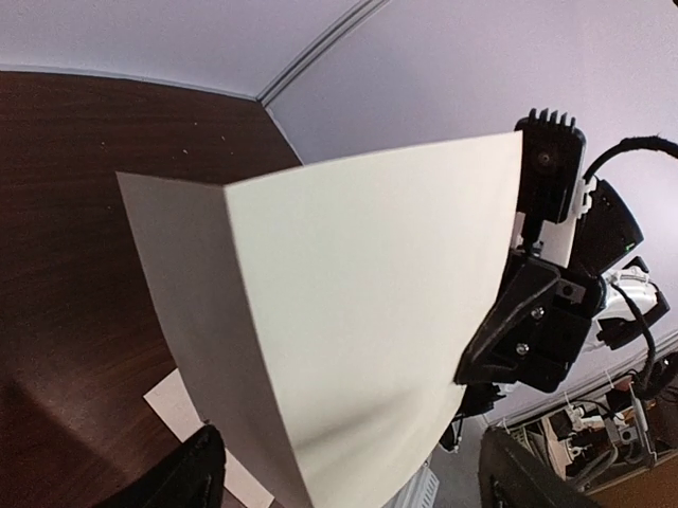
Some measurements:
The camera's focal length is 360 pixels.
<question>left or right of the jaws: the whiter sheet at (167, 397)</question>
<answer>left</answer>
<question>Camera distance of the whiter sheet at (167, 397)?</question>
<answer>28.1 centimetres</answer>
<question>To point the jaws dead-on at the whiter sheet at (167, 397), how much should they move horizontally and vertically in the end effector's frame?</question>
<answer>16.6 centimetres to the left / 13.9 centimetres down</answer>
